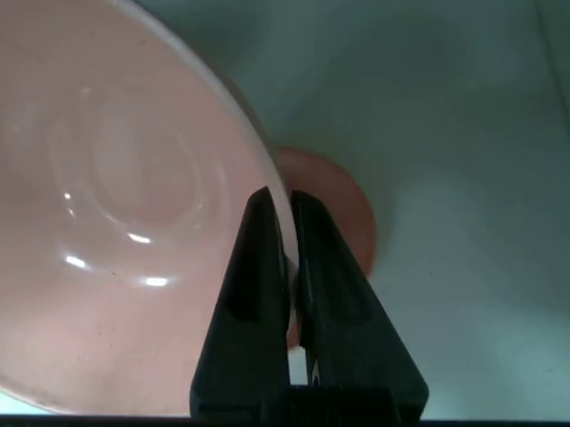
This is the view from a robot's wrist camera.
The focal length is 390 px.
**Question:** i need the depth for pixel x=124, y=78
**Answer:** 13.1 cm

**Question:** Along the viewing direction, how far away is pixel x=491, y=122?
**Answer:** 34.1 cm

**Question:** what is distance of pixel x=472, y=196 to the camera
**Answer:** 29.4 cm

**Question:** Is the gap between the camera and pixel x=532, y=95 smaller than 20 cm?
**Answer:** No

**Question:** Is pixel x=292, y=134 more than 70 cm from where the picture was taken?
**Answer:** No

